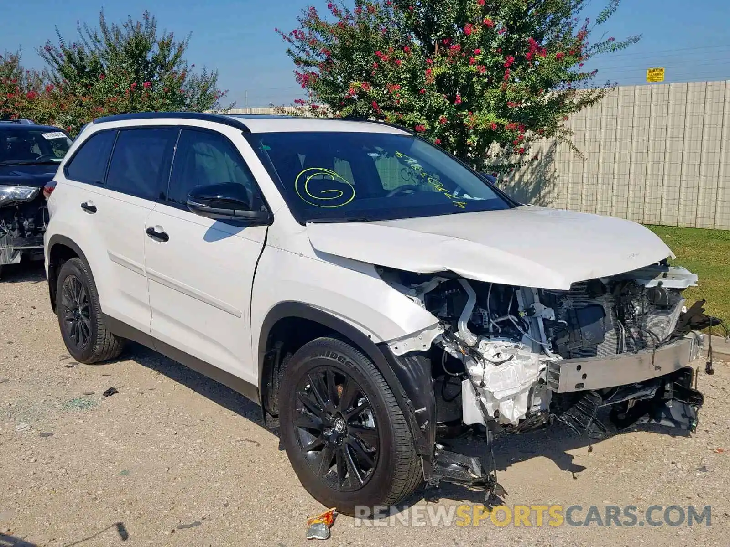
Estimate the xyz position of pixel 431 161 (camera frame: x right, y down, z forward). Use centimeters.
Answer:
(45, -77, 498)

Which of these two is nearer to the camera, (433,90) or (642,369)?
(642,369)

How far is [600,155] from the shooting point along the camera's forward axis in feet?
42.6

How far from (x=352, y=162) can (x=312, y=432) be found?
169cm

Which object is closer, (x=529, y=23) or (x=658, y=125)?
(x=529, y=23)

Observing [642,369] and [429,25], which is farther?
[429,25]

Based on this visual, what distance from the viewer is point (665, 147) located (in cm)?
1227

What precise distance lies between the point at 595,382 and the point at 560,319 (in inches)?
13.7

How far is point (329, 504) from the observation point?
3689mm

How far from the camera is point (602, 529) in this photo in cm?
354

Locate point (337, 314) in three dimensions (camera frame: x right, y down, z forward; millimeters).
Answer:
(-129, 194, 3451)

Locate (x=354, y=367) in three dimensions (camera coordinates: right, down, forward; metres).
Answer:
(-0.05, 0.44, 3.41)

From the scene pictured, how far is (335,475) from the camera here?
3705mm

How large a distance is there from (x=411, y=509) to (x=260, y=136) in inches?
90.5

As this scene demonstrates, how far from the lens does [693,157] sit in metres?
12.0

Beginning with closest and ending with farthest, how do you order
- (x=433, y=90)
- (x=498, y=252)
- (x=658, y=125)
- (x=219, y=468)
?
(x=498, y=252), (x=219, y=468), (x=433, y=90), (x=658, y=125)

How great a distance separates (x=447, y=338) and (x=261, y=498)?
1395 millimetres

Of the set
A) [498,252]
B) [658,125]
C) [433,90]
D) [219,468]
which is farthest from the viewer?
[658,125]

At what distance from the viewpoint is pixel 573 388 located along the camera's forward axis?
3.31 m

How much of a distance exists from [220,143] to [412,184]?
122cm

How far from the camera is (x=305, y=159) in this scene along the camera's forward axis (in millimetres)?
4316

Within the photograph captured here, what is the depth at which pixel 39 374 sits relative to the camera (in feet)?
19.1

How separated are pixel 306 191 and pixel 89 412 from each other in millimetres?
2365
